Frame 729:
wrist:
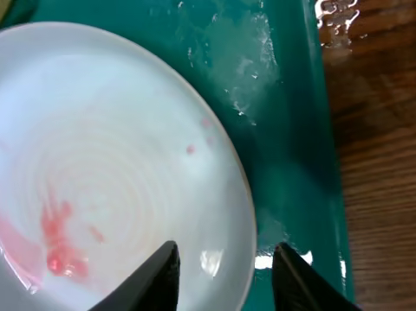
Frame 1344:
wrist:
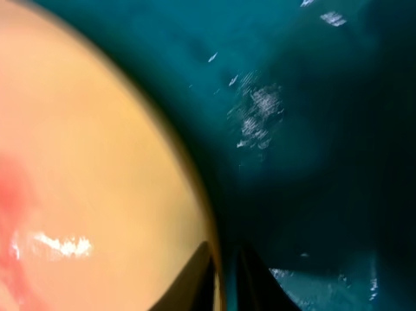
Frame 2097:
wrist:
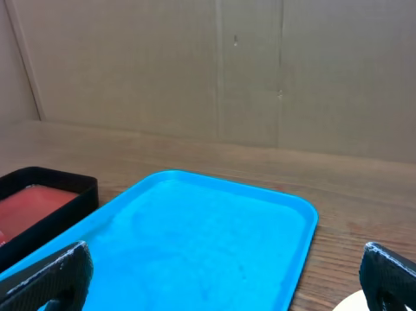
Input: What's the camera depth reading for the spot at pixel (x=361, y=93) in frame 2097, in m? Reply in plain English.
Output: The spot at pixel (x=361, y=93) in frame 2097 is at a depth of 0.494 m.
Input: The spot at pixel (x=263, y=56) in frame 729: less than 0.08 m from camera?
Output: No
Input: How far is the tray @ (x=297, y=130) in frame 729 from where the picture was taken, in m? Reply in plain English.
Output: The depth of the tray @ (x=297, y=130) in frame 729 is 0.126 m.
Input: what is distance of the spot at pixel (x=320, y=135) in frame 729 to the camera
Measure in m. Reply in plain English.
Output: The z-distance from the camera to the spot at pixel (x=320, y=135) in frame 729 is 0.123 m.
